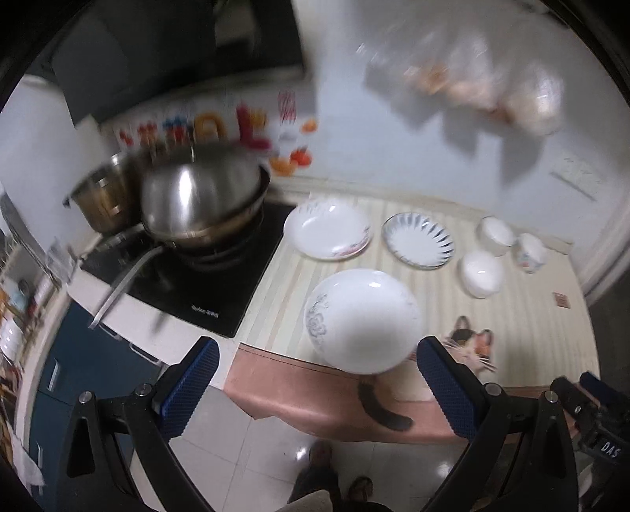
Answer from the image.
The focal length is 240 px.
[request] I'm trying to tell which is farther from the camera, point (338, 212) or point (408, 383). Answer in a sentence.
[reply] Point (338, 212) sits farther back.
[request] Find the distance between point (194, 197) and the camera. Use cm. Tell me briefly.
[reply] Somewhere near 41.7 cm.
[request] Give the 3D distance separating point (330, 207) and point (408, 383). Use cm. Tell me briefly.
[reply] Roughly 51.3 cm in a straight line.
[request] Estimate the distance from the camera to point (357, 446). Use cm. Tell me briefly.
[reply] Close to 91.9 cm.
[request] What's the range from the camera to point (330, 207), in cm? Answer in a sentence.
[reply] It's 69.6 cm away.
